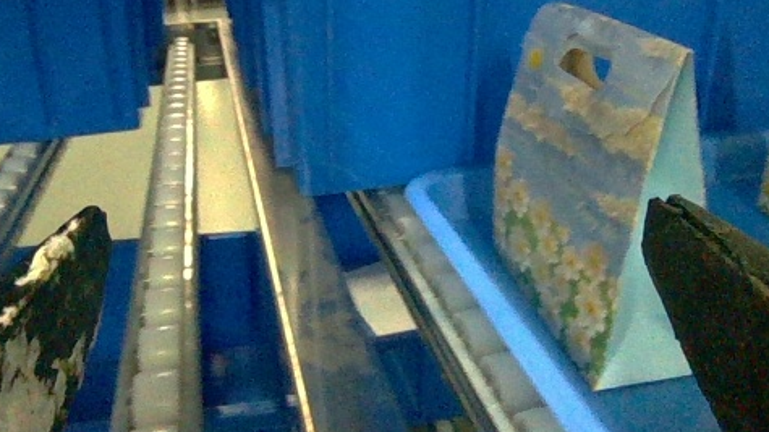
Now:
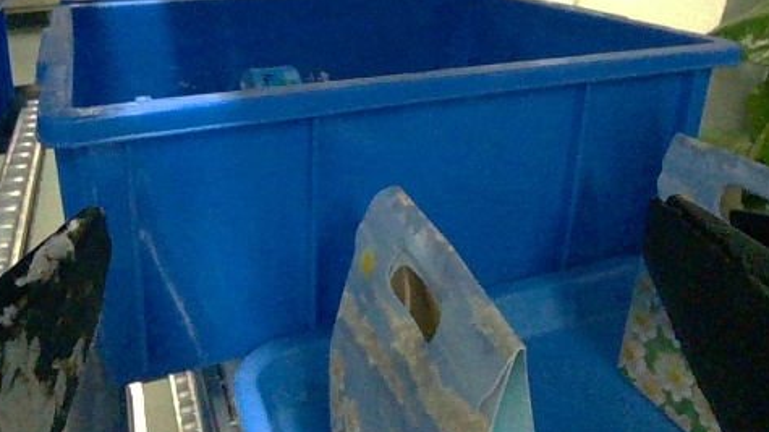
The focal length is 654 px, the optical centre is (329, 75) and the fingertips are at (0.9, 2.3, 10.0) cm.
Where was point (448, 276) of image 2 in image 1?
[616, 37]
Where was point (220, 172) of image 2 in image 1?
[399, 5]
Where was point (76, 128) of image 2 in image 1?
out of view
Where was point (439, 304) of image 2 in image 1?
[608, 59]
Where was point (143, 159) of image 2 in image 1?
out of view
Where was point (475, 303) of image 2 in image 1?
[643, 42]
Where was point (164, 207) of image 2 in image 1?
[353, 36]
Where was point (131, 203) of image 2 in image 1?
[328, 28]
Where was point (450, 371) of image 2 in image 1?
[622, 95]
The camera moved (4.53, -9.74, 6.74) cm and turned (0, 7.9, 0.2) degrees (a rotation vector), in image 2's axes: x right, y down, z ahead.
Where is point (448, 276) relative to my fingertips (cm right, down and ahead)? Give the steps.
Same point in image 1: (616, 37)
Lens distortion: small
With the camera's turn undone = (616, 37) rotated by (0, -7.9, -0.2) degrees = (514, 38)
Shift in y = 38 - 276 = -238 px
Pixels from centre = 38 - 75 = -37 px
Depth = (focal length * move down - pixels from centre * move ahead) / shift = (654 * (-9.74) - (-37) * 6.74) / (-238) = (-6369.96 - (-249.38)) / (-238) = -6120.58 / (-238) = 25.7 cm
Right of the camera = (x - centre x) * depth / focal length = (448 - 329) * 25.7 / 654 = 4.7 cm
Down from the camera = (y - centre y) * depth / focal length = (276 - 75) * 25.7 / 654 = 7.9 cm
Offset = (right, down, depth) - fingertips = (4.7, 7.9, 25.7) - (0.9, 2.3, 10.0) = (3.8, 5.6, 15.7) cm
Between the fingers? no
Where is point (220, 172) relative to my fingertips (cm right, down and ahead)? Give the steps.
Same point in image 1: (399, 5)
Lens distortion: small
With the camera's turn undone = (399, 5) rotated by (0, -7.9, -0.2) degrees = (308, 5)
Shift in y = 5 - 172 = -167 px
Pixels from centre = 5 - 75 = -70 px
Depth = (focal length * move down - pixels from centre * move ahead) / shift = (654 * (-9.74) - (-70) * 6.74) / (-167) = (-6369.96 - (-471.8)) / (-167) = -5898.16 / (-167) = 35.3 cm
Right of the camera = (x - centre x) * depth / focal length = (220 - 329) * 35.3 / 654 = -5.9 cm
Down from the camera = (y - centre y) * depth / focal length = (172 - 75) * 35.3 / 654 = 5.2 cm
Offset = (right, down, depth) - fingertips = (-5.9, 5.2, 35.3) - (0.9, 2.3, 10.0) = (-6.8, 2.9, 25.3) cm
Between the fingers? no
